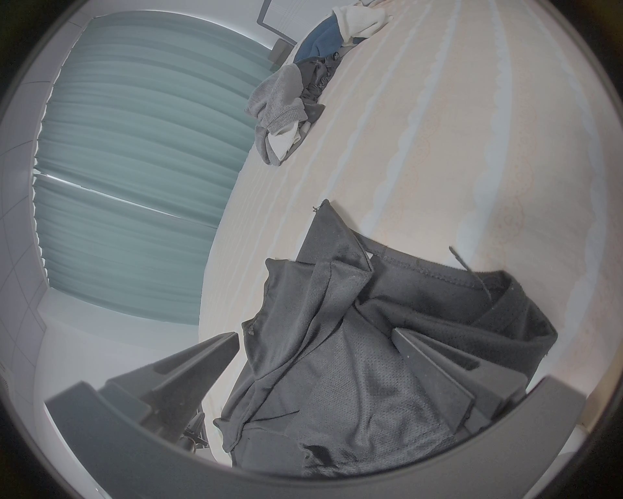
**How far into the scene is pixel (259, 318), counting from the camera? No need to be exact.**
24 cm

**Where along the depth axis is pixel (227, 211), counting from the camera? No need to be exact.**
97 cm

**What's the depth to pixel (412, 209)? No need to be exact.**
11 cm

**How far away does pixel (287, 287) sit from the point where this was shot? No need to be exact.**
20 cm

